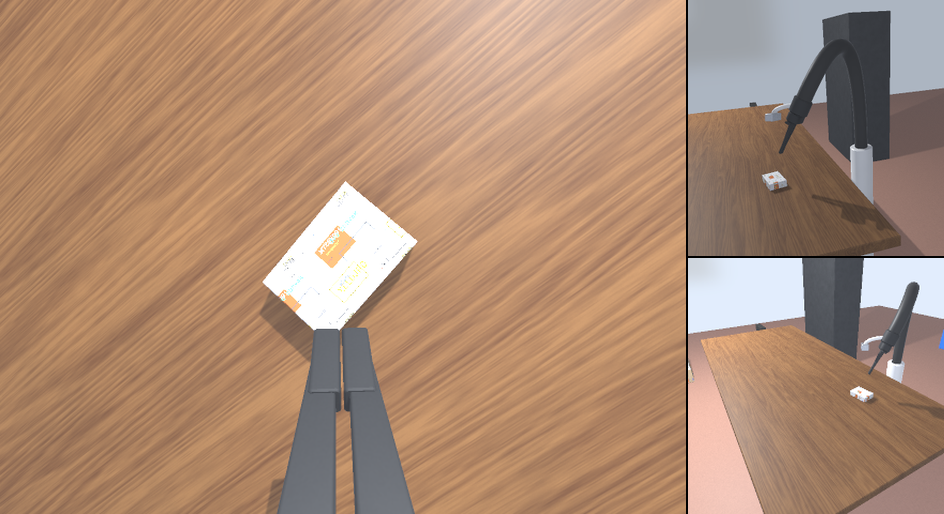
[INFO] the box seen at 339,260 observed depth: 185 millimeters
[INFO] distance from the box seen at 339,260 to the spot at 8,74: 336 millimeters
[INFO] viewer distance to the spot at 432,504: 196 millimeters
